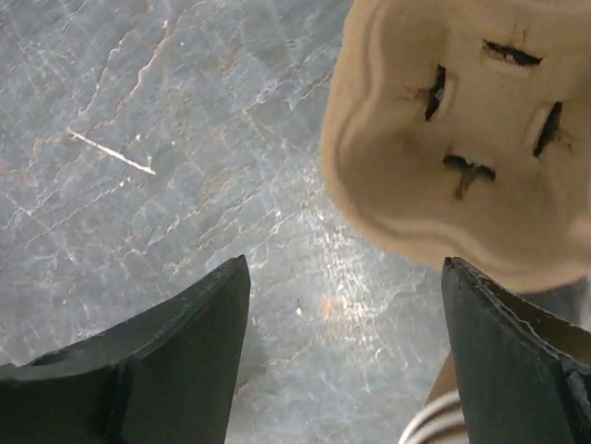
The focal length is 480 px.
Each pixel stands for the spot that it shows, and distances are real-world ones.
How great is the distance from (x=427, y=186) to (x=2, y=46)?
294mm

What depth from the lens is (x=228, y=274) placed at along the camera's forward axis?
0.424 feet

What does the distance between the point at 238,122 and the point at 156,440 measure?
209 millimetres

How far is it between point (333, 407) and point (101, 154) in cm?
21.5

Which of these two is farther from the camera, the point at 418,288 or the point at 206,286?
the point at 418,288

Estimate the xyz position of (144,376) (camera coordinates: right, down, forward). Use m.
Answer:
(-0.023, 0.023, 0.076)

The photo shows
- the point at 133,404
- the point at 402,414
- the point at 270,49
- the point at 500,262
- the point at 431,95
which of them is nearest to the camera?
the point at 133,404

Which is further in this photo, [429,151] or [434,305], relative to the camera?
[434,305]

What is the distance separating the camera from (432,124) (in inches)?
7.38

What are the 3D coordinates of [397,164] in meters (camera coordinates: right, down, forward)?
(0.039, -0.022, 0.181)

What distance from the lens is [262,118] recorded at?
26.3 cm

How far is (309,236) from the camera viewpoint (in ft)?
0.891

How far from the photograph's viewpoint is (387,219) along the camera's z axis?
167 mm

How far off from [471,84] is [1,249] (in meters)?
0.358

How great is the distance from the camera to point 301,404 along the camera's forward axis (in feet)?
1.012

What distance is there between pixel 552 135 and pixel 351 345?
6.52 inches

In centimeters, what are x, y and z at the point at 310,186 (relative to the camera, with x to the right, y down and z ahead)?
(0.9, -1.9, 26.3)

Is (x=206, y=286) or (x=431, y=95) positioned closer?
(x=206, y=286)

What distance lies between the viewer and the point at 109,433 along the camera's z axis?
0.218 ft

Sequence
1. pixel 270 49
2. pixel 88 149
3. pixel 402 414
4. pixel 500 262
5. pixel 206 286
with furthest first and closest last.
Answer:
pixel 88 149
pixel 402 414
pixel 270 49
pixel 500 262
pixel 206 286

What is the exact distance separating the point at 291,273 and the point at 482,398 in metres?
0.188

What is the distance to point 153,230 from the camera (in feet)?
1.040

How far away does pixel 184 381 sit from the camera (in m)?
0.094
